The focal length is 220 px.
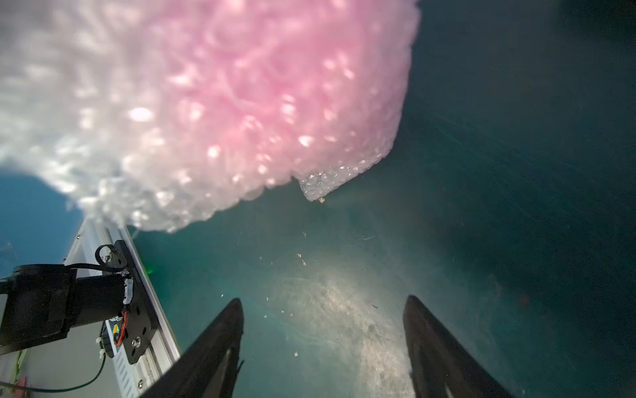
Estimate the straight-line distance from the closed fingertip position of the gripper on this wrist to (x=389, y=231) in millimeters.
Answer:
120

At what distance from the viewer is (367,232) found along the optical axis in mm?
205

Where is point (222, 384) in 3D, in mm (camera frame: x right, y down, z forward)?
(-35, 66, 82)

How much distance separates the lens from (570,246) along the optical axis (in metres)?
0.141

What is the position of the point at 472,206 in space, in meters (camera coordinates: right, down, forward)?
(0.119, 0.010, 0.170)

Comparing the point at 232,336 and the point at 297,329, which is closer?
the point at 232,336

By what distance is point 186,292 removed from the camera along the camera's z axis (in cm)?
31.3

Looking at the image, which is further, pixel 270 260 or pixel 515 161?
pixel 270 260

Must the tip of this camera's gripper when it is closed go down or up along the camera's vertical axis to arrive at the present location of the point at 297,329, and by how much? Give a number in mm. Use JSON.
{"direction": "down", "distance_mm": 75}

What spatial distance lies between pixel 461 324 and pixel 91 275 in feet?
1.769

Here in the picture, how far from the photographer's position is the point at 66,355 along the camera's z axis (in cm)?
45.7

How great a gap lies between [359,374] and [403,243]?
0.108 meters

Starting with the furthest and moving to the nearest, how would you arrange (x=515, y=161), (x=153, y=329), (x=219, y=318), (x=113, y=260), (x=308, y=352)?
(x=113, y=260), (x=153, y=329), (x=308, y=352), (x=515, y=161), (x=219, y=318)

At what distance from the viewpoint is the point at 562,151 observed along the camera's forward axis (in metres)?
0.152

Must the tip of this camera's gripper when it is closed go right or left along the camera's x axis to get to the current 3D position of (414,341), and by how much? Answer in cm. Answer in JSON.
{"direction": "right", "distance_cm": 4.0}

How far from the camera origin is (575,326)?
0.438 ft

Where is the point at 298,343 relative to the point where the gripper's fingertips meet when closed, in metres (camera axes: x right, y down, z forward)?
(-0.018, 0.086, 0.121)

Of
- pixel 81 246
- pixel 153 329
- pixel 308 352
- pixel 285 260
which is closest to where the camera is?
pixel 308 352

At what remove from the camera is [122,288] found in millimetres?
362

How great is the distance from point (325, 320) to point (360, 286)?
0.047 meters

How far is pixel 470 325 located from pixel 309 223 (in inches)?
5.96

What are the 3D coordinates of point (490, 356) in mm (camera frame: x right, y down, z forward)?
(116, 102, 149)

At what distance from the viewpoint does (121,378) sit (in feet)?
1.152

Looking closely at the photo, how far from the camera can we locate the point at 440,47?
207 millimetres

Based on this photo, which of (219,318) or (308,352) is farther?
(308,352)

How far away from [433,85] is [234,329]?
0.229 metres

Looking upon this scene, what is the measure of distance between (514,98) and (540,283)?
12.6cm
